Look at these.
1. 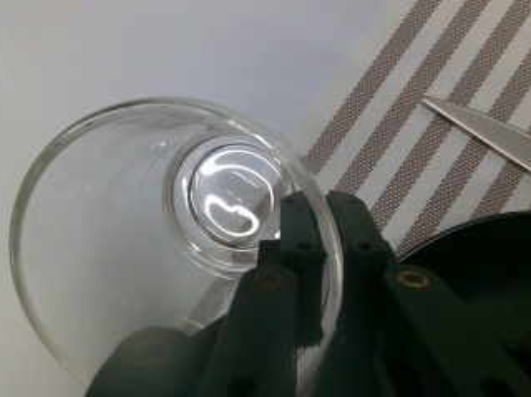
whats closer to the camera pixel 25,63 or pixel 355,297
pixel 355,297
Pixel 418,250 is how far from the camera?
approx. 6.3 in
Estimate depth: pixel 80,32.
approx. 8.7 in
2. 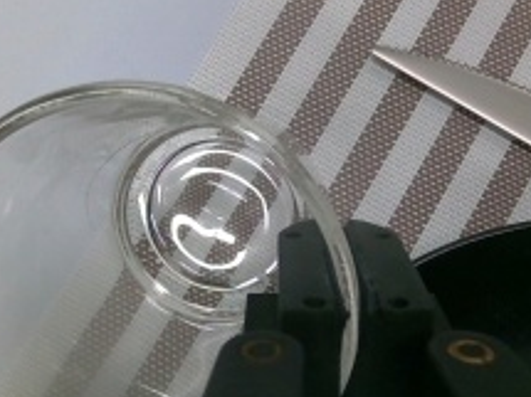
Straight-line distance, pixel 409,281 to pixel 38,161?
approx. 5.2 in
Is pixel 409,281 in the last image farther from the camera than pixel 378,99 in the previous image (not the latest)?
no
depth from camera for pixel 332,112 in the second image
approx. 7.2 in
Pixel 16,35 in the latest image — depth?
approx. 7.6 in
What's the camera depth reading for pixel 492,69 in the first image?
approx. 7.6 in
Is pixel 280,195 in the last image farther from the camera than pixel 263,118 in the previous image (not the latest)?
no
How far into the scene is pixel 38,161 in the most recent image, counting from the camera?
approx. 6.9 in
